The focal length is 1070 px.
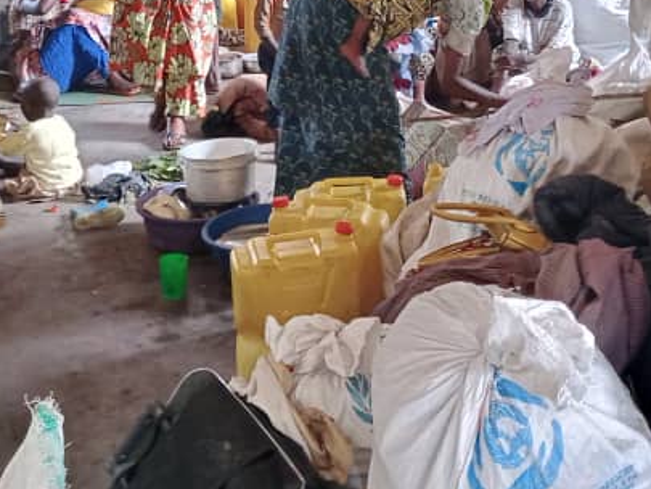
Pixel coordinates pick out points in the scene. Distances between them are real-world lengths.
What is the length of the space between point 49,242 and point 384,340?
2.78 meters

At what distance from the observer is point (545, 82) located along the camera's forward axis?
307cm

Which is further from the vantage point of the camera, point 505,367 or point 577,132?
point 577,132

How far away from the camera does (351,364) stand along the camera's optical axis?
229 centimetres

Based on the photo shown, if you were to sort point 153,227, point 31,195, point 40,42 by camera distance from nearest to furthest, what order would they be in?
1. point 153,227
2. point 31,195
3. point 40,42

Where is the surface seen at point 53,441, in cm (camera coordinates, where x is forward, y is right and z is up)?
(187, -45, -32)

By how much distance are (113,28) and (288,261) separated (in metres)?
3.25

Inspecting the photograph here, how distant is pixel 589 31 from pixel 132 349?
3540 millimetres

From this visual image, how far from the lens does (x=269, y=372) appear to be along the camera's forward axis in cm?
234

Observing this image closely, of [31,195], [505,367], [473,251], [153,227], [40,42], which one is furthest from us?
[40,42]

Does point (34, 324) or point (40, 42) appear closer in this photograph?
point (34, 324)

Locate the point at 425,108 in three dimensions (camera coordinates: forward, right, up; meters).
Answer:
(4.04, 0.38, 0.52)

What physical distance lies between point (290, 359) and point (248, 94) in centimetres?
332

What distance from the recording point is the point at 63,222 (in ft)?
15.4

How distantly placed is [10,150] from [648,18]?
3522 mm

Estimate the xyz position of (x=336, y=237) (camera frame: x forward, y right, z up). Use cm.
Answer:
(288, 3, 2)

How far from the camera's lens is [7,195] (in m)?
4.96

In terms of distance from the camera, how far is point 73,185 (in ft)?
16.6

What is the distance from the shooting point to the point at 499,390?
183 centimetres

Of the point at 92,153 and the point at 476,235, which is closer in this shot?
the point at 476,235

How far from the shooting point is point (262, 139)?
18.2ft

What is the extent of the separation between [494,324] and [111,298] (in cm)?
242

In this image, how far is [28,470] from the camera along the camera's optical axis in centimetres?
185
